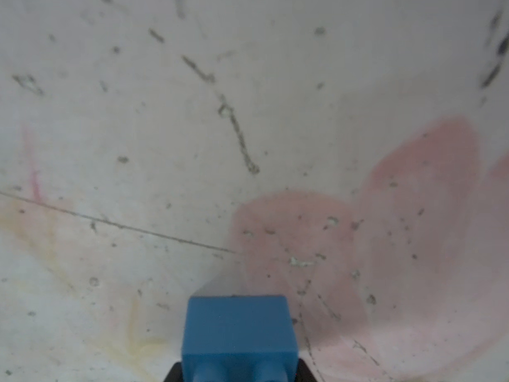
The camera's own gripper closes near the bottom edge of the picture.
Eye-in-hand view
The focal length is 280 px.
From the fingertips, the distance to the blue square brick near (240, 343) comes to 26 millimetres.
